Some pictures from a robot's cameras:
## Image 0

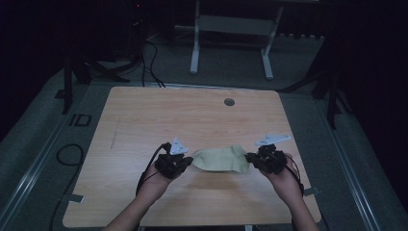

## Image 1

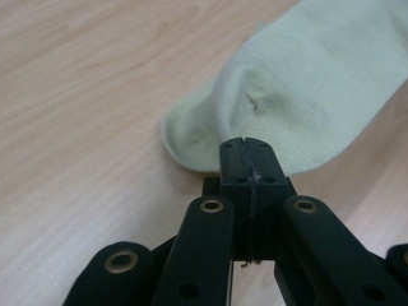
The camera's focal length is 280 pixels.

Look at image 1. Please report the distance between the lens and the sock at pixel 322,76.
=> approx. 5.6 inches
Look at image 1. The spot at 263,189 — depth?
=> approx. 3.1 inches
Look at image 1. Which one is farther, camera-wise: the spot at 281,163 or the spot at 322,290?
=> the spot at 281,163
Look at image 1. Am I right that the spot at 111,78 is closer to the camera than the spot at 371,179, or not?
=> no
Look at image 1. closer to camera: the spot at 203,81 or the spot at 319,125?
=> the spot at 319,125
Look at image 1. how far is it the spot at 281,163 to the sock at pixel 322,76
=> approx. 2.2 inches
